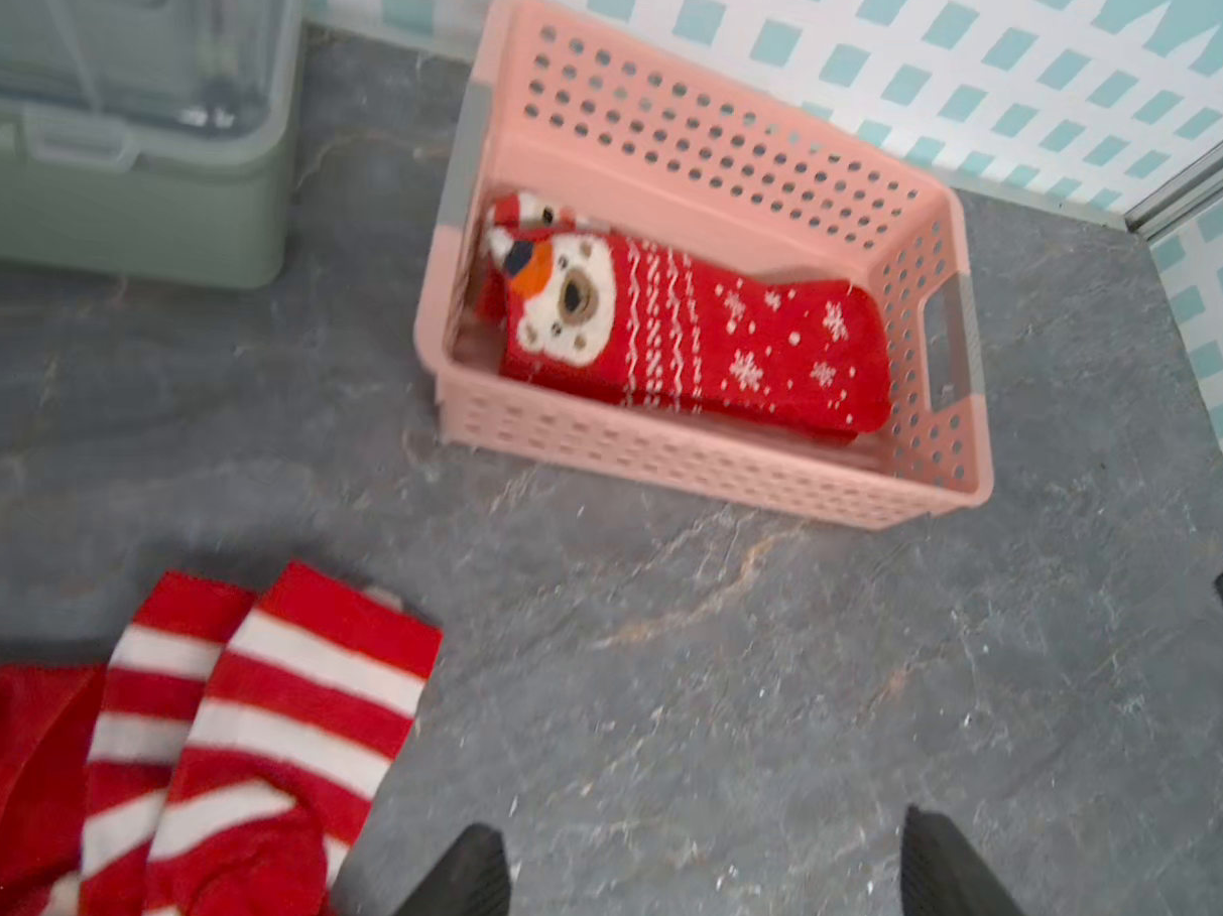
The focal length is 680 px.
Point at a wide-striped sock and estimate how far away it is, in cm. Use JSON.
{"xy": [302, 723], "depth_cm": 26.5}
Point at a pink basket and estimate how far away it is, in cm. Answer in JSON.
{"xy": [605, 127], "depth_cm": 40.0}
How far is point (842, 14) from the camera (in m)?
0.48
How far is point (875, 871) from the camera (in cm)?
36.0
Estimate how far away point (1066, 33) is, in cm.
52.0
